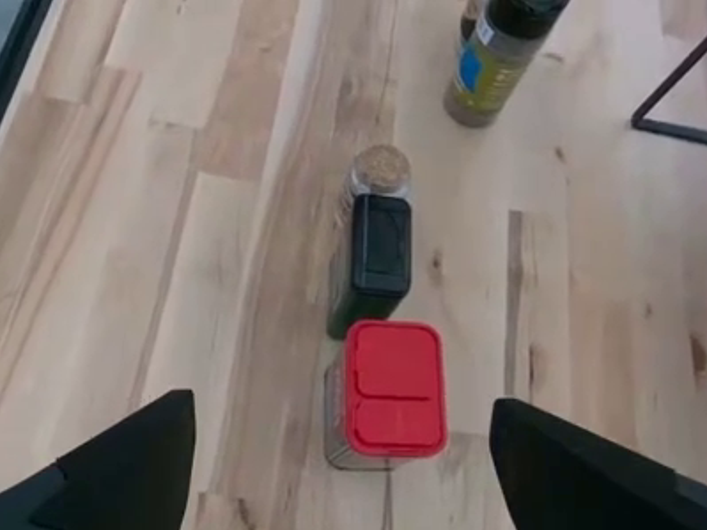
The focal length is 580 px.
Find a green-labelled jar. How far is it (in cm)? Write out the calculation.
Pixel: (470, 98)
Opposite edges: (471, 34), (525, 68)
Apparent size = √((525 − 471)² + (68 − 34)²) = 64 px
True size ≈ 4.2 cm
Depth = focal length × true size ÷ apparent size = 580 × 4.2 ÷ 64 = 38.1 cm
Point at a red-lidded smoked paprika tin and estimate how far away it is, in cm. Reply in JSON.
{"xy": [387, 422], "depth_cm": 26.8}
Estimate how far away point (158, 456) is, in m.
0.08
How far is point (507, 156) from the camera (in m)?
0.43
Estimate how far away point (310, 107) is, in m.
0.43
